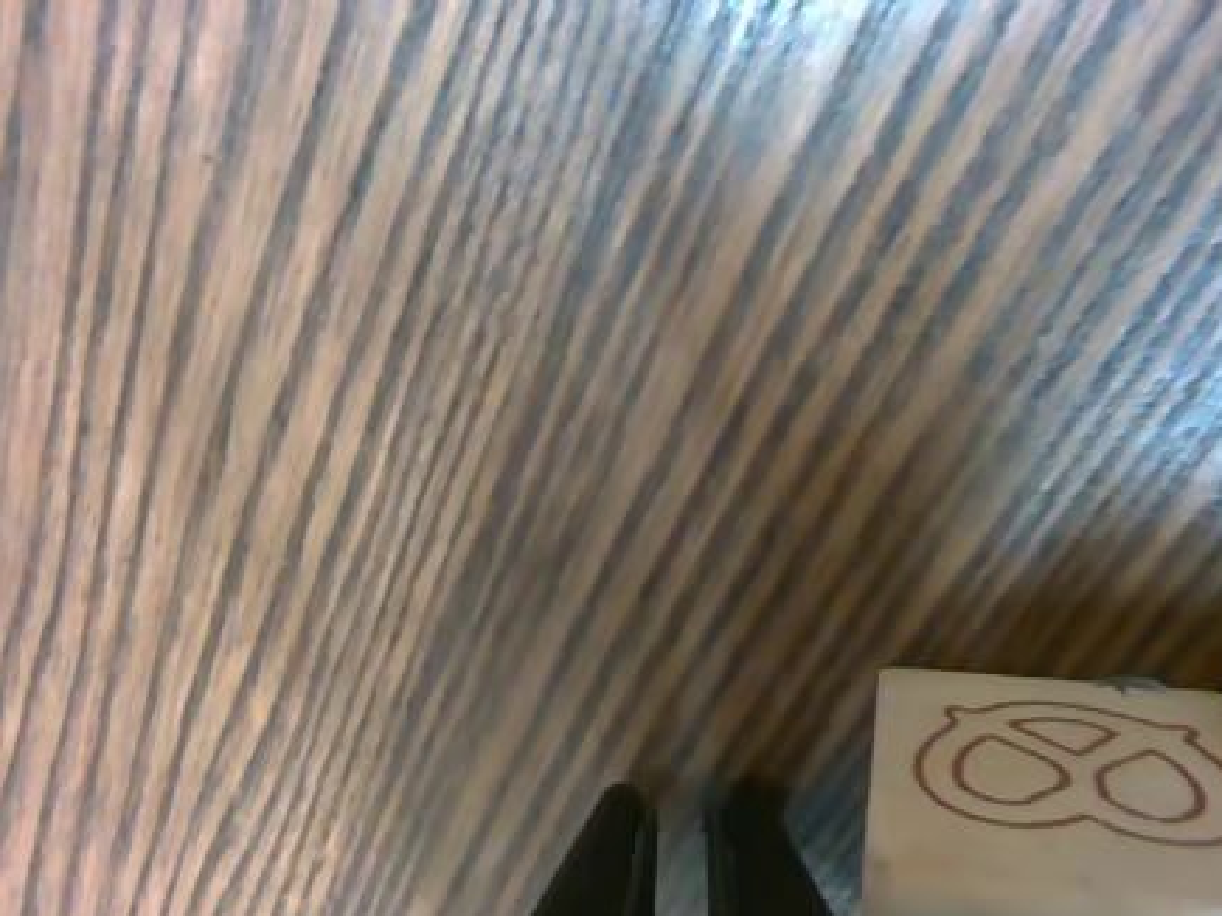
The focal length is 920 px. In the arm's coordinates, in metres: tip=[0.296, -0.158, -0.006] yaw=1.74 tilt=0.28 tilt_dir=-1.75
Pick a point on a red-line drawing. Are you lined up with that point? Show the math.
Red-line drawing: pixel (1049, 743)
Going straight down, the gripper lands at: (674, 811)
Error right in the picture ~ 0.033 m
Error up in the picture ~ 0.023 m
Picture right, in the arm's axes = (cos(yaw), sin(yaw)) = (cos(1.74), sin(1.74)) = (-0.168, 0.986)
Picture up, in the arm's axes = (-sin(yaw), cos(yaw)) = (-0.986, -0.168)
Move = error right * picture right + error up * picture up = 0.033 * (-0.168, 0.986) + 0.023 * (-0.986, -0.168) = (-0.028, 0.029) m
Goal = tip + move = (0.296, -0.158) + (-0.028, 0.029) = (0.268, -0.129) m
Distance to move = sqrt((-0.028)**2 + 0.029**2) = 0.040 m
Lined up (within 0.02 m)? 0.040 >= 0.02, so no
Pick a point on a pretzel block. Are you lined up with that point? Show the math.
Pretzel block: pixel (1105, 875)
Going straight down, the gripper lands at: (674, 811)
Error right in the picture ~ 0.035 m
Error up in the picture ~ 0.022 m (measured in the arm's xy plane; from this camera angle, the point appears below the landing spot)
Picture right, in the arm's axes = (cos(yaw), sin(yaw)) = (cos(1.74), sin(1.74)) = (-0.168, 0.986)
Picture up, in the arm's axes = (-sin(yaw), cos(yaw)) = (-0.986, -0.168)
Move = error right * picture right + error up * picture up = 0.035 * (-0.168, 0.986) + 0.022 * (-0.986, -0.168) = (-0.028, 0.031) m
Goal = tip + move = (0.296, -0.158) + (-0.028, 0.031) = (0.268, -0.127) m
Distance to move = sqrt((-0.028)**2 + 0.031**2) = 0.042 m
Lined up (within 0.02 m)? 0.042 >= 0.02, so no
